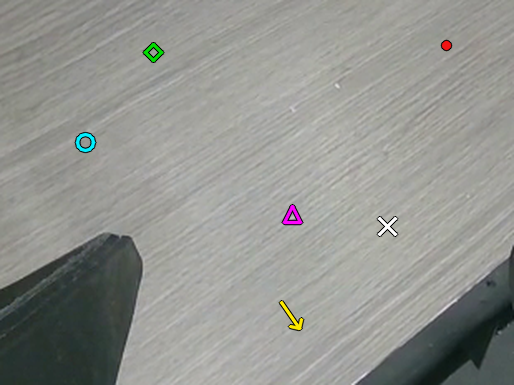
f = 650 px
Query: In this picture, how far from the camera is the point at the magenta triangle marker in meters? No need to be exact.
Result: 0.41 m.
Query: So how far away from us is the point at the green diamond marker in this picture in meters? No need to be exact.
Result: 0.38 m.
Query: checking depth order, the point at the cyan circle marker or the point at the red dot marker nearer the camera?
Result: The point at the cyan circle marker.
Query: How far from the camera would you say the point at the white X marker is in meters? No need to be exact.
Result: 0.43 m.
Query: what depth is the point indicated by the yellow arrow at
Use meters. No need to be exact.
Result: 0.41 m.
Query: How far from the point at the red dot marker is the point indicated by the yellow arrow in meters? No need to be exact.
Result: 0.22 m.
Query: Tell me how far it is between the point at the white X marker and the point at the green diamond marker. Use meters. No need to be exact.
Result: 0.18 m.
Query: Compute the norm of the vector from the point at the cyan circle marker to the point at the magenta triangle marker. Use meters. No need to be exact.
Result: 0.13 m.
